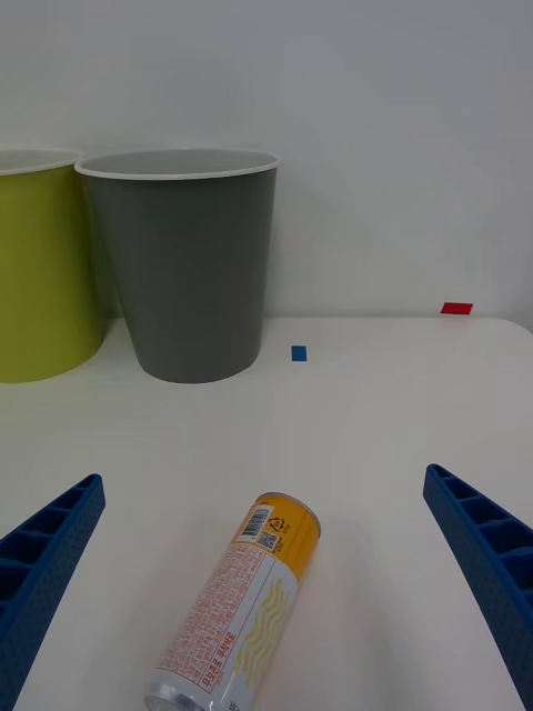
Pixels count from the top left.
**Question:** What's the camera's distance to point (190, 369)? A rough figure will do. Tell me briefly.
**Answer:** From the lens, point (190, 369) is about 49 centimeters away.

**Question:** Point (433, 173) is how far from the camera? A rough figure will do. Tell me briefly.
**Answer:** The depth of point (433, 173) is 55 centimeters.

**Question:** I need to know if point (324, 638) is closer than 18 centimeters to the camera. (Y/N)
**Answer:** N.

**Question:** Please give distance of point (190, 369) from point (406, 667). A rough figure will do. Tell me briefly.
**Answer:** The vector from point (190, 369) to point (406, 667) has a length of 34 centimeters.

